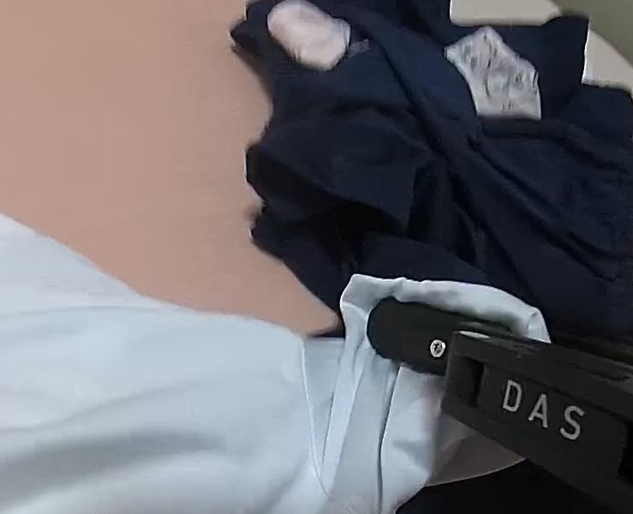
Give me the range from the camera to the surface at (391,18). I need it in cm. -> ~39.1 cm
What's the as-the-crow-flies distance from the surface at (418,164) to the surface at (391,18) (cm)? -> ~25.3 cm
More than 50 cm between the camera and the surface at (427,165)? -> no
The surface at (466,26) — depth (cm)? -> ~36.4 cm
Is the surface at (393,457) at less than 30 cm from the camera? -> yes
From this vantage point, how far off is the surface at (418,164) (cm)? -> ~19.5 cm
